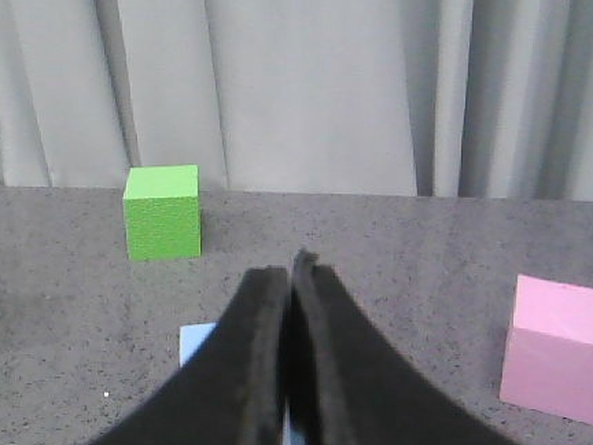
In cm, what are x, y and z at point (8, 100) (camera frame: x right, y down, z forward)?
(-29.0, -12.2, 66.9)

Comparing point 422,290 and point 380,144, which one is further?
point 380,144

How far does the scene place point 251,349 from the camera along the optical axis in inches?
3.49

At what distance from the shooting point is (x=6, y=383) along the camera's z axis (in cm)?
45.7

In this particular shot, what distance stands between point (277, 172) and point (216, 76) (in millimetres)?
120

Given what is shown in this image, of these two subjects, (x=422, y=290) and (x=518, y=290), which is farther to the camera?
(x=422, y=290)

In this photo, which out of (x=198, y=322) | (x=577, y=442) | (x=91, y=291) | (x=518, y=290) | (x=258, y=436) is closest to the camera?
(x=258, y=436)

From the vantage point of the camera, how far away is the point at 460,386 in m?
0.46

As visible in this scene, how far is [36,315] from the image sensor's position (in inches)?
20.48

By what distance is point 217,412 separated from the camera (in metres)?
0.07

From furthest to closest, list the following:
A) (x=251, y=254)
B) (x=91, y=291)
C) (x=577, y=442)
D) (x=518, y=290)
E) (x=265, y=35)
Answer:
(x=265, y=35), (x=251, y=254), (x=91, y=291), (x=518, y=290), (x=577, y=442)

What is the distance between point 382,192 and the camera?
2.314 ft

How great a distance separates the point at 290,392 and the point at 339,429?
0.04 metres

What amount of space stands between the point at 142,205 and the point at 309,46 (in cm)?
22.6

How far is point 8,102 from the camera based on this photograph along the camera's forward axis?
67.0 centimetres

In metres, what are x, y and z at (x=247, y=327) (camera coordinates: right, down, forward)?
(-0.007, 0.015, 0.096)

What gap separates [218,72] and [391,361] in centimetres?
60.8

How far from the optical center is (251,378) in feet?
0.27

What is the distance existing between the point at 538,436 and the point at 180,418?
0.40 metres

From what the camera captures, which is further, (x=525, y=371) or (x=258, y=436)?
(x=525, y=371)

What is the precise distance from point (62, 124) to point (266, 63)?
0.704 ft

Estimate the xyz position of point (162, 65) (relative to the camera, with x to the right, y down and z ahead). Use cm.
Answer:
(-12.8, -15.0, 63.1)

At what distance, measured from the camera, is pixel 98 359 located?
1.570 feet
